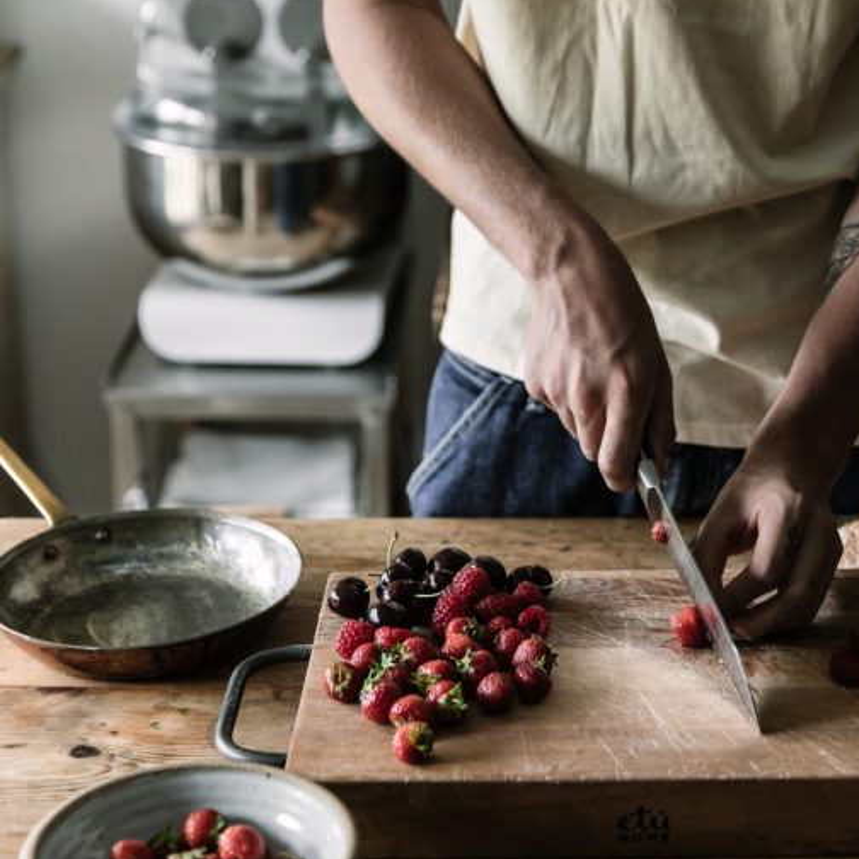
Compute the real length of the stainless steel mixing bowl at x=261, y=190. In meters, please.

0.27 m.

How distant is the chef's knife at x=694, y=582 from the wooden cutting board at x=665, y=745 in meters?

0.13 m.

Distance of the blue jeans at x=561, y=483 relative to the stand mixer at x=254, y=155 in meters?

0.80 m.

